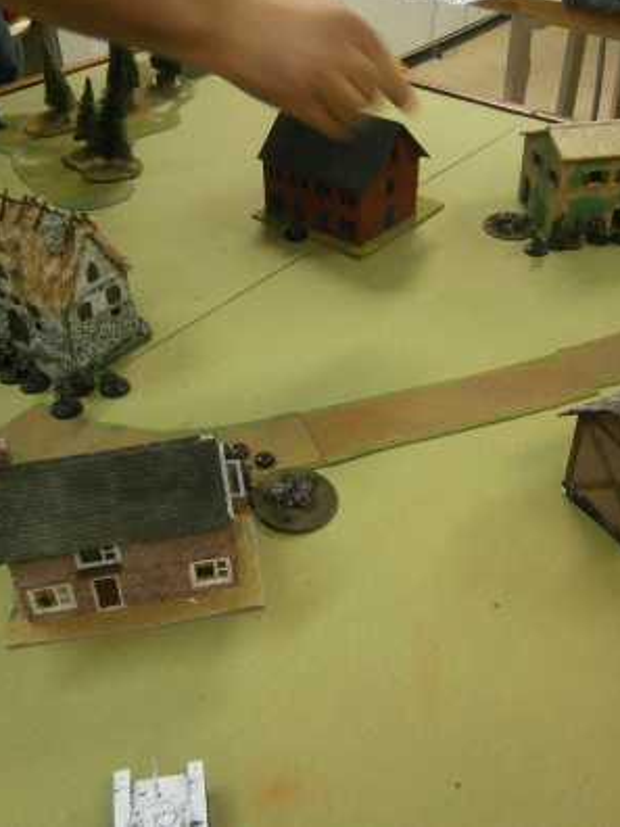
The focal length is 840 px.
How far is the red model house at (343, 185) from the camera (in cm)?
89.1
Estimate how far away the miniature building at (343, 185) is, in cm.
89.1
